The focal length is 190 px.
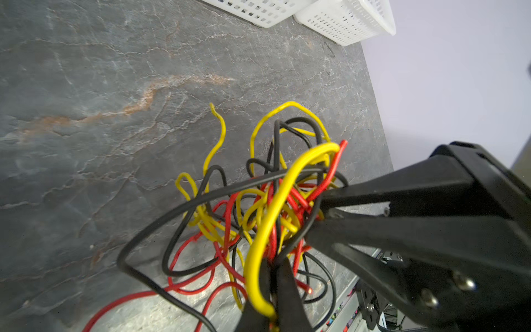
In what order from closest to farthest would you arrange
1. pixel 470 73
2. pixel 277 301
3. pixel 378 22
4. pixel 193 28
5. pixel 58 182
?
pixel 277 301, pixel 58 182, pixel 193 28, pixel 378 22, pixel 470 73

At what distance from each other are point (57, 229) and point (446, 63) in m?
0.759

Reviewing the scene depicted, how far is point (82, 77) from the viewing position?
0.137 meters

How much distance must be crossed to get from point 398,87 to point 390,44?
0.126m

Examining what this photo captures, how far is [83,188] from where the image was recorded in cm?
12.6

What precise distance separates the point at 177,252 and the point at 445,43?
0.728m

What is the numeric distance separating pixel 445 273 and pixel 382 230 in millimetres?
30

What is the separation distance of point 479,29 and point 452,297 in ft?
2.175

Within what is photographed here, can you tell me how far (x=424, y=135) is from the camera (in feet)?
1.734

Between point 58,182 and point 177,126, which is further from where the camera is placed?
point 177,126

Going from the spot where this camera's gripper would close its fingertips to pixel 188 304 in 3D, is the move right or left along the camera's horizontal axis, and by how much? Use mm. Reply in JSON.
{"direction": "left", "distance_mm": 65}

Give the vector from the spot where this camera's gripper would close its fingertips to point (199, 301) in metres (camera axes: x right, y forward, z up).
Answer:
(-0.058, 0.064, -0.058)

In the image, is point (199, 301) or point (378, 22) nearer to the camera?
point (199, 301)

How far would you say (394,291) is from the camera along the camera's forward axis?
0.093m

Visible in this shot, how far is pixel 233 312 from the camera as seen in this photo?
17.5 centimetres

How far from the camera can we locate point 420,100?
52.9 centimetres

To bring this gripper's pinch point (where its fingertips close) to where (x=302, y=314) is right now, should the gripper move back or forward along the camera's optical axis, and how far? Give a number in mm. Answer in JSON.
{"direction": "back", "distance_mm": 41}

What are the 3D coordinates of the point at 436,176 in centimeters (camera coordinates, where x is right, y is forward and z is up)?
(8.1, 9.0, -0.6)

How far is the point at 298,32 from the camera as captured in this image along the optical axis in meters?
0.342

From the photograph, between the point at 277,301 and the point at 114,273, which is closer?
the point at 277,301

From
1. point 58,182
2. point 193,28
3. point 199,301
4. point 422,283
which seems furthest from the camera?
point 193,28

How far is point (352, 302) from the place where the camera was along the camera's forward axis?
0.975 ft

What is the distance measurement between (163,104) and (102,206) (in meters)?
0.089

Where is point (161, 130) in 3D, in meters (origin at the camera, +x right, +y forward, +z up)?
(-0.094, 0.164, 0.027)

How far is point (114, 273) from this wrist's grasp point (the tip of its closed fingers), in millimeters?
112

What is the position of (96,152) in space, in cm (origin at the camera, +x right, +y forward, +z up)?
(-12.4, 13.4, 0.7)

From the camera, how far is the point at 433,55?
1.659ft
